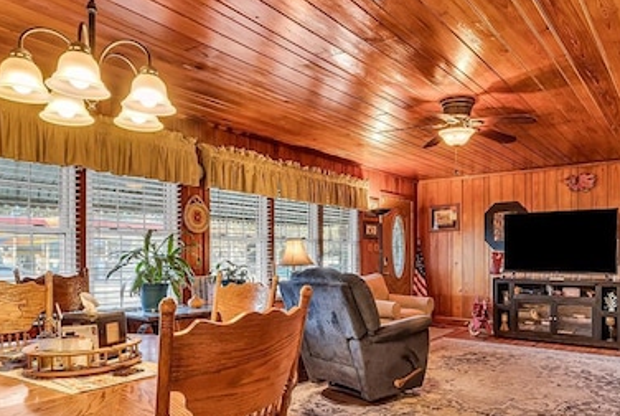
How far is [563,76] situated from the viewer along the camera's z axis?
3337 mm

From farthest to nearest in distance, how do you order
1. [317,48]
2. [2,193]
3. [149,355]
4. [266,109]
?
[266,109] → [2,193] → [317,48] → [149,355]

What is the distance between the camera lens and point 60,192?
3.91 metres

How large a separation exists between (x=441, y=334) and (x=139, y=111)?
5.65 metres

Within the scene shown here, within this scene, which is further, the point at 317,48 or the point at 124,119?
the point at 317,48

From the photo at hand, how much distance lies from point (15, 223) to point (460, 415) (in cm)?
342

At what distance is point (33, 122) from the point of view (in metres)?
3.56

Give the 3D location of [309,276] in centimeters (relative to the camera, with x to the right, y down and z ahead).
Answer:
(0, 53, 369)

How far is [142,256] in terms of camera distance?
415 cm

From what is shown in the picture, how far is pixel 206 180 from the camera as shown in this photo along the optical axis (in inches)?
184

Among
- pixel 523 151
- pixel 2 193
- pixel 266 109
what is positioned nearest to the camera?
pixel 2 193

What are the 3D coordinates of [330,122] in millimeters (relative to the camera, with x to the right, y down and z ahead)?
(211, -771, 4687)

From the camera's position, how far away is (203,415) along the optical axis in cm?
110

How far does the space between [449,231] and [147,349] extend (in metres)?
6.19

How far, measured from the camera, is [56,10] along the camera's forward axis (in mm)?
2699

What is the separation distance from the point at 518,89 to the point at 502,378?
2524mm

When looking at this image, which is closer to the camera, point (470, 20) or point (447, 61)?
point (470, 20)

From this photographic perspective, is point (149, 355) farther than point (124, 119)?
No

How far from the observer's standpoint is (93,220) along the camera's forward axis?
406cm

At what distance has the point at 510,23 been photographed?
263 cm

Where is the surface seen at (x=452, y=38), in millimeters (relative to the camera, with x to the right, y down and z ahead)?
(809, -934, 2811)

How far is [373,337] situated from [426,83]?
1.86m

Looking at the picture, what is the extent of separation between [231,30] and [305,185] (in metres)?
2.99
